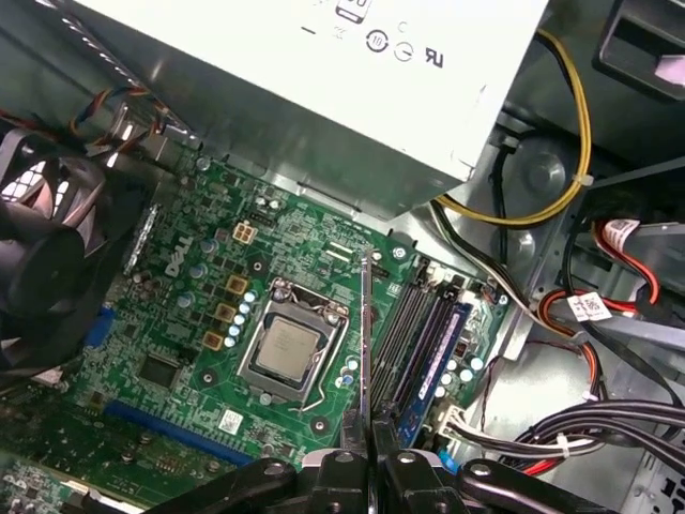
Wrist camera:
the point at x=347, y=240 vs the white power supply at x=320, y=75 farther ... The point at x=347, y=240.
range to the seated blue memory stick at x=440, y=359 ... 0.246 m.
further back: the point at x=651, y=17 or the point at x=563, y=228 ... The point at x=563, y=228.
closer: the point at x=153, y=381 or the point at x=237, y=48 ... The point at x=237, y=48.
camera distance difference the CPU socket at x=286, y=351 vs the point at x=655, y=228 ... 0.054 m.
